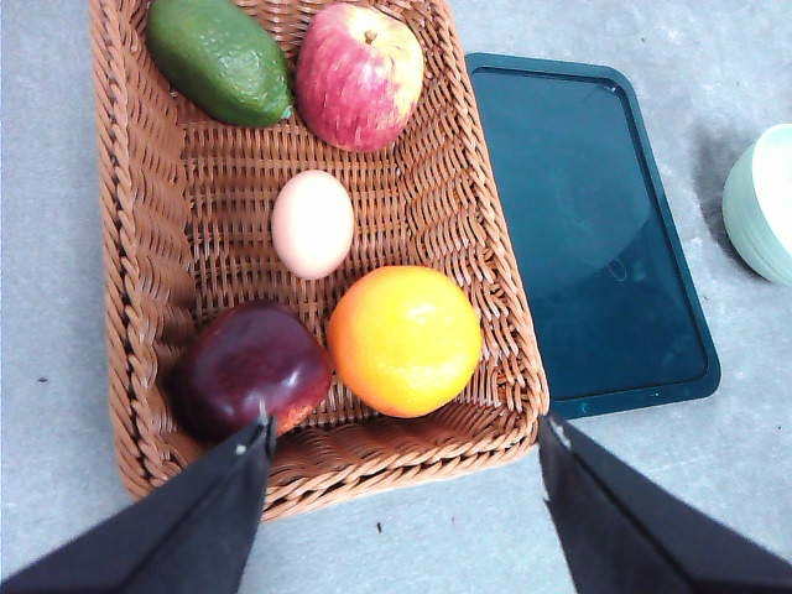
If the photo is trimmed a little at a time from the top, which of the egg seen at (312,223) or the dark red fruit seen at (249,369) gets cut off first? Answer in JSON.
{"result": "the egg"}
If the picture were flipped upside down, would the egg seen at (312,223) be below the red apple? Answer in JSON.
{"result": "no"}
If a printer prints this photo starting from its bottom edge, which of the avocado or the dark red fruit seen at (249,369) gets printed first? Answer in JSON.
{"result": "the dark red fruit"}
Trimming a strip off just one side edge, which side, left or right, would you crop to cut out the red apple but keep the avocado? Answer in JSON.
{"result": "right"}
